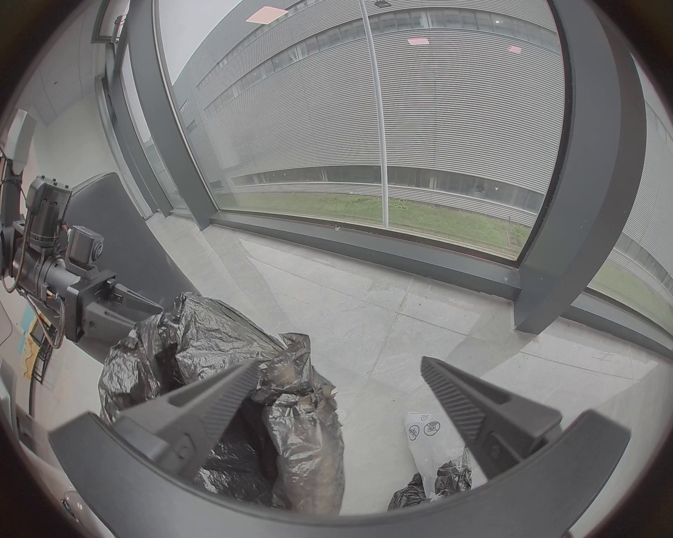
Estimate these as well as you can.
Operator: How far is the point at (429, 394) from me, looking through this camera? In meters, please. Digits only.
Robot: 0.254
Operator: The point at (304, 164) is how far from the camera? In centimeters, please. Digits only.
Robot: 49.6
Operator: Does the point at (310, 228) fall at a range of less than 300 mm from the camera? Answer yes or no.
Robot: no
